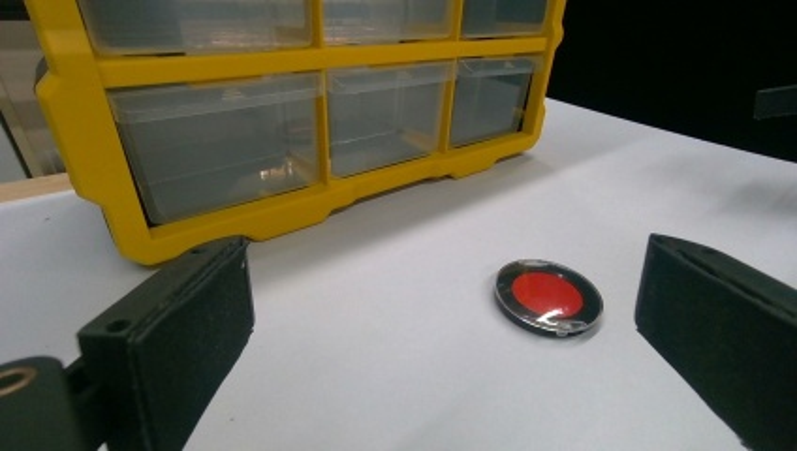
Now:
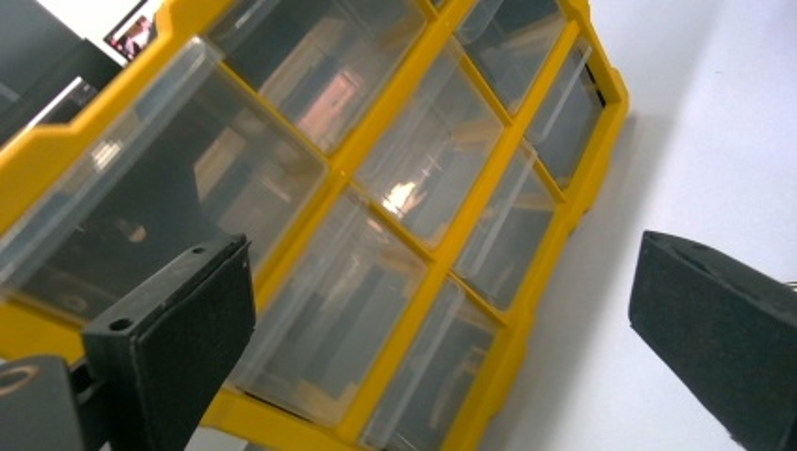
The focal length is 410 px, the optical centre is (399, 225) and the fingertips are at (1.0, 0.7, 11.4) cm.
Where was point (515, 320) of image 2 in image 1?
[336, 185]
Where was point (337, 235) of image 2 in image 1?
out of view
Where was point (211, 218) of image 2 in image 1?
out of view
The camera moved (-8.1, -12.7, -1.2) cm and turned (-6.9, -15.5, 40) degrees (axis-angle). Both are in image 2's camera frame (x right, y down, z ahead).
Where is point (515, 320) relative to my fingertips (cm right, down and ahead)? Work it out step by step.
In image 1: (336, 185)
Lens distortion: small
With the camera's turn undone = (336, 185) rotated by (6.9, 15.5, -40) degrees = (411, 152)
Disparity in y = 152 - 320 = -168 px
Pixels from centre = 152 - 225 = -73 px
Depth = (focal length * move down - pixels from centre * move ahead) / disparity = (410 * (-12.7) - (-73) * (-1.2)) / (-168) = (-5207 - 87.6) / (-168) = -5294.6 / (-168) = 31.5 cm
Right of the camera = (x - centre x) * depth / focal length = (515 - 399) * 31.5 / 410 = 8.9 cm
Down from the camera = (y - centre y) * depth / focal length = (320 - 225) * 31.5 / 410 = 7.3 cm
Offset = (right, down, depth) - fingertips = (8.9, 7.3, 31.5) - (1.0, 0.7, 11.4) = (7.9, 6.6, 20.1) cm
Between the fingers? no
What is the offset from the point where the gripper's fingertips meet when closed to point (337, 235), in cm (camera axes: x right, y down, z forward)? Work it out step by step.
In image 1: out of view, so can't triangulate
Depth: about 21.9 cm
Right of the camera = (x - centre x) * depth / focal length = (337 - 399) * 21.9 / 410 = -3.3 cm
Down from the camera = (y - centre y) * depth / focal length = (235 - 225) * 21.9 / 410 = 0.5 cm
Offset = (right, down, depth) - fingertips = (-3.3, 0.5, 21.9) - (1.0, 0.7, 11.4) = (-4.3, -0.2, 10.5) cm
Between the fingers? no
